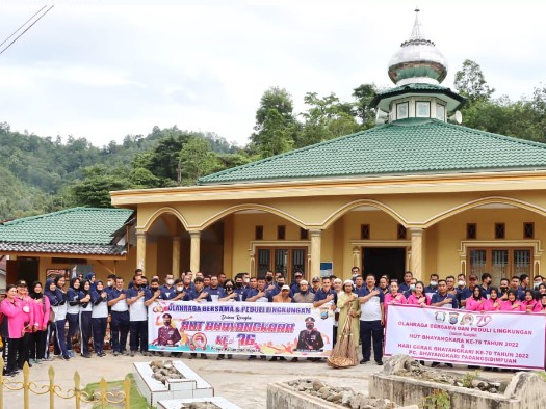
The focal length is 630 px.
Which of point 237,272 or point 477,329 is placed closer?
point 477,329

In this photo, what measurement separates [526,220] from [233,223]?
8.35m

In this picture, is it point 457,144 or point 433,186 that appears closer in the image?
point 433,186

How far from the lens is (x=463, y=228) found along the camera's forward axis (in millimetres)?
16497

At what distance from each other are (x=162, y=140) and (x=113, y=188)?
626cm

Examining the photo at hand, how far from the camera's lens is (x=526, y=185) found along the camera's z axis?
13.8 metres

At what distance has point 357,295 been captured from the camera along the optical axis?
11.3m

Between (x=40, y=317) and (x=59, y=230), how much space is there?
10.3 meters

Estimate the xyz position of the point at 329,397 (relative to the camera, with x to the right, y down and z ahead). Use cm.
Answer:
(63, 215, 706)

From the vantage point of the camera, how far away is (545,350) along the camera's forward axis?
9984 mm

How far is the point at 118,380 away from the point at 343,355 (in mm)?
3763

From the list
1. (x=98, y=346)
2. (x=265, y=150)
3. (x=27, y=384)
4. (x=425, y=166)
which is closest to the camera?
(x=27, y=384)

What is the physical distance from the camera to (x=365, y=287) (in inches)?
450

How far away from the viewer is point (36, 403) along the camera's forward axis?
8.62 m

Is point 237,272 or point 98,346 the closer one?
point 98,346

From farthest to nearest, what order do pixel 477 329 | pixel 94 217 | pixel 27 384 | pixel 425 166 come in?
pixel 94 217
pixel 425 166
pixel 477 329
pixel 27 384

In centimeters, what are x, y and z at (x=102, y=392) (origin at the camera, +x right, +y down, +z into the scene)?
(-148, 164, 556)

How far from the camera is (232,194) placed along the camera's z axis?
16.9m

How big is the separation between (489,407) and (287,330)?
205 inches

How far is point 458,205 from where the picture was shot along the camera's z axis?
579 inches

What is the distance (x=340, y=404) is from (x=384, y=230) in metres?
10.9

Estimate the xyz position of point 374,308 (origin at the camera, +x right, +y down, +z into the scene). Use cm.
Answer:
(181, 186, 1122)

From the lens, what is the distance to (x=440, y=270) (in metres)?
16.5
